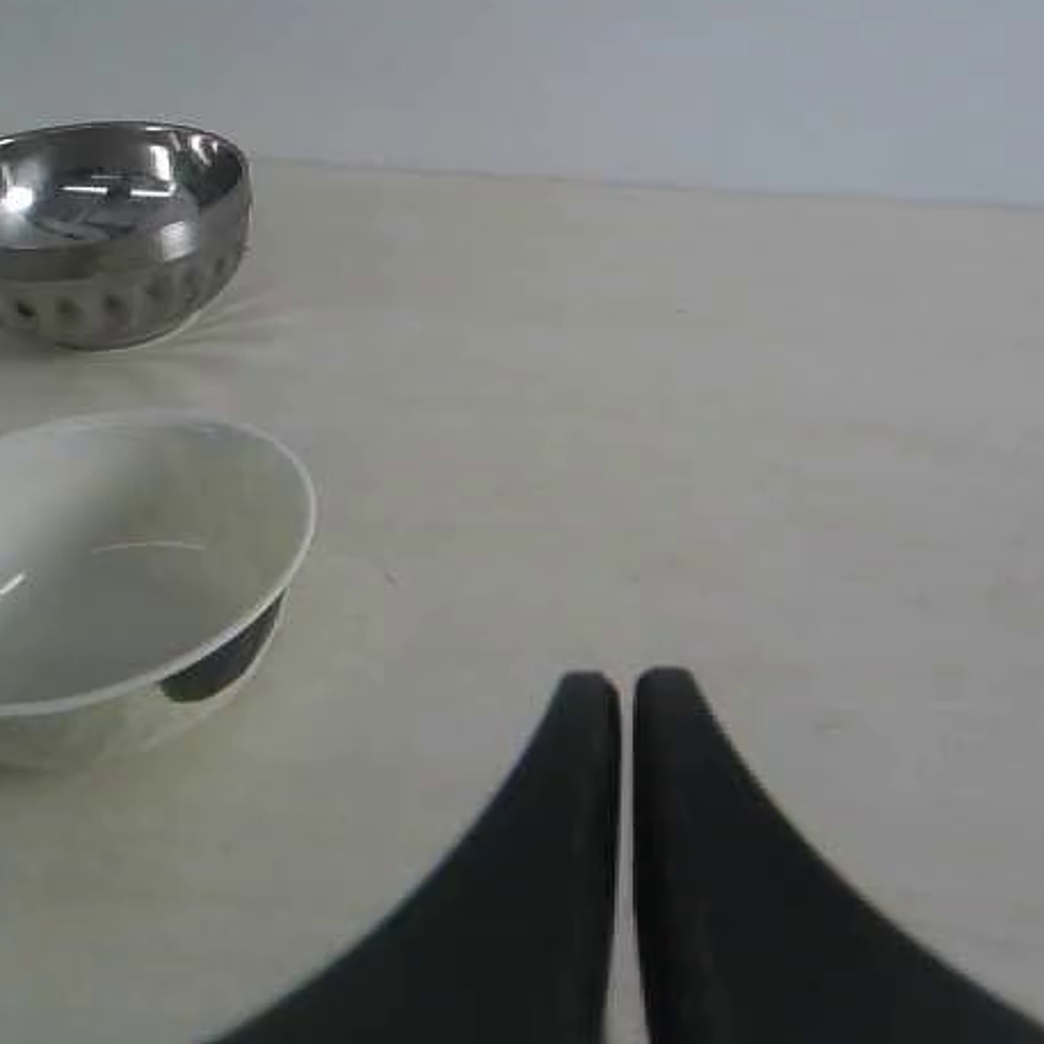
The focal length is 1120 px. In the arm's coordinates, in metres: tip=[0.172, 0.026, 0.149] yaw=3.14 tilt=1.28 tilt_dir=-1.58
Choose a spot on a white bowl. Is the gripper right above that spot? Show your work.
White bowl: at (97, 572)
Where the gripper would land: below the picture
Gap right in the picture ≈ -0.174 m
Gap up in the picture ≈ 0.205 m
Picture right, in the arm's axes = (cos(yaw), sin(yaw)) = (cos(3.14), sin(3.14)) = (-1.000, 0.002)
Picture up, in the arm's axes = (-sin(yaw), cos(yaw)) = (-0.002, -1.000)
Move = gap right × picture right + gap up × picture up = -0.174 × (-1.000, 0.002) + 0.205 × (-0.002, -1.000) = (0.174, -0.205) m
Goal = tip + move = (0.172, 0.026) + (0.174, -0.205) = (0.346, -0.179) m
Distance to move = √(0.174² + (-0.205)²) = 0.269 m
Lined up (within 0.02 m)? 0.269 ≥ 0.02, so no
